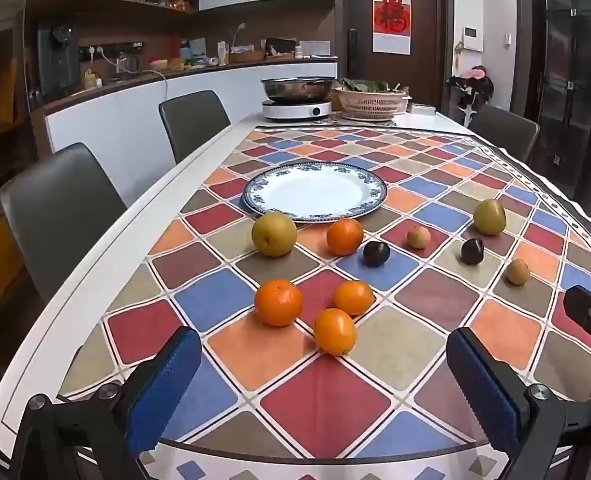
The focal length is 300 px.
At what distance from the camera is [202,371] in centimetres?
21.0

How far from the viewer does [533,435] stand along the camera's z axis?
0.04 m

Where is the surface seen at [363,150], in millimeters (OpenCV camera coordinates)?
(154, -209, 653)

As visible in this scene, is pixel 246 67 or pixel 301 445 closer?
pixel 301 445

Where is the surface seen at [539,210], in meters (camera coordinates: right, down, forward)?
(0.428, -0.055, 0.394)

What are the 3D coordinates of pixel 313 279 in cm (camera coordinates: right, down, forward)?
(1.7, 4.0, 29.4)

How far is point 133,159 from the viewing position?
1.12 meters

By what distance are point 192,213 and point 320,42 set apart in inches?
84.86

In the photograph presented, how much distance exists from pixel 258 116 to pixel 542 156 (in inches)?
72.84

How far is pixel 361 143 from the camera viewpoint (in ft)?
2.31

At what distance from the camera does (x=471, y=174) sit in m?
0.53

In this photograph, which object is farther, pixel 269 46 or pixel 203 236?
pixel 269 46

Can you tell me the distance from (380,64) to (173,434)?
2715 millimetres

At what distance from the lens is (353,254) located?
325 millimetres

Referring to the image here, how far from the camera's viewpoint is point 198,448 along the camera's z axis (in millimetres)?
155

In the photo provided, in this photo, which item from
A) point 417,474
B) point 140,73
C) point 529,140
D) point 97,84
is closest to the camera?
point 417,474

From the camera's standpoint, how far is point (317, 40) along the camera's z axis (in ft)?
6.40

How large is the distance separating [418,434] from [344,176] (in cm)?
42.1

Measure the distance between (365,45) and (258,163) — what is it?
86.79 inches

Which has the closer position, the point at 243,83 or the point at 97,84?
the point at 97,84

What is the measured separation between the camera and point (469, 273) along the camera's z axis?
28.1cm

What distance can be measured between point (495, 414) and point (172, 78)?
1.75m

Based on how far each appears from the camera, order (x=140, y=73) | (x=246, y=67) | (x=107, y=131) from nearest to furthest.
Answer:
1. (x=107, y=131)
2. (x=140, y=73)
3. (x=246, y=67)
